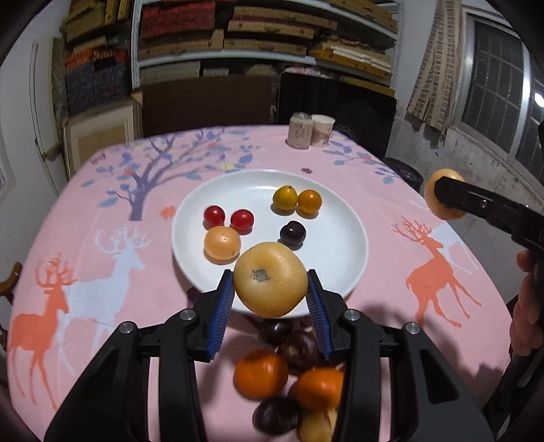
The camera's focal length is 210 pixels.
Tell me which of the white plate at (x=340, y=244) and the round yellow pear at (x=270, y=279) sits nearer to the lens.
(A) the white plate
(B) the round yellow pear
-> B
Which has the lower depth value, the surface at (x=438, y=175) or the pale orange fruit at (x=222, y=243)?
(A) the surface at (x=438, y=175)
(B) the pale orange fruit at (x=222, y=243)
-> A
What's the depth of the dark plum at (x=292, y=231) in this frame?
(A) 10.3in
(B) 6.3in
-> A
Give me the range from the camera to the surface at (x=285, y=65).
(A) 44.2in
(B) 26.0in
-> A
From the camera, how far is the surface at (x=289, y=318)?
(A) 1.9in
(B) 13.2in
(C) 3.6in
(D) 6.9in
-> D
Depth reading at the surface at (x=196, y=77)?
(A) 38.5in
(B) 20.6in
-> A
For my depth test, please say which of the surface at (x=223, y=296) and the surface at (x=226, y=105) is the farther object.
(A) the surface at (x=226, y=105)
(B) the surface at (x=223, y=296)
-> A
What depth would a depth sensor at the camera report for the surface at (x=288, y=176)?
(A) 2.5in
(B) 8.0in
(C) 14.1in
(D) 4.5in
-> C
